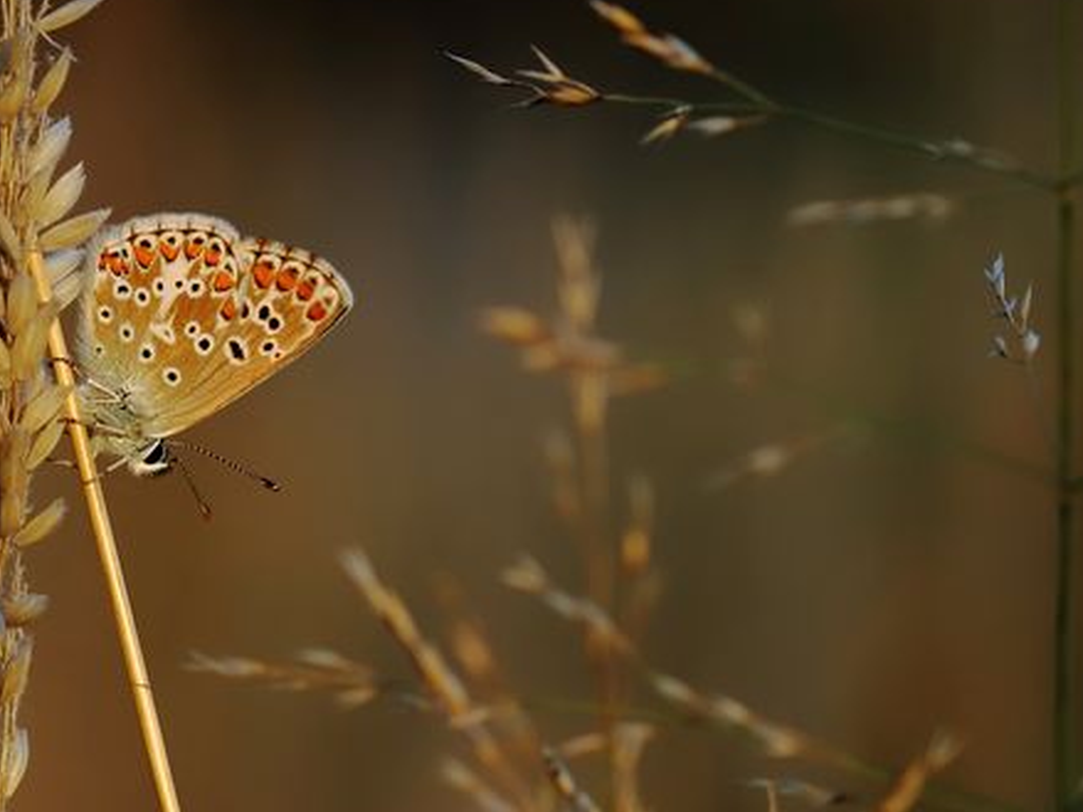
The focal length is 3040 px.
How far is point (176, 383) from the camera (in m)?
0.160
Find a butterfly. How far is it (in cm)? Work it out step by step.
Pixel: (188, 327)
Opposite edges: (82, 401), (302, 250)
Size in the image = sqrt((302 - 82)**2 + (401 - 250)**2) = 267 px
True size ~ 1.4 cm
Depth = focal length * true size / size in the image = 3040 * 1.4 / 267 = 15.9 cm
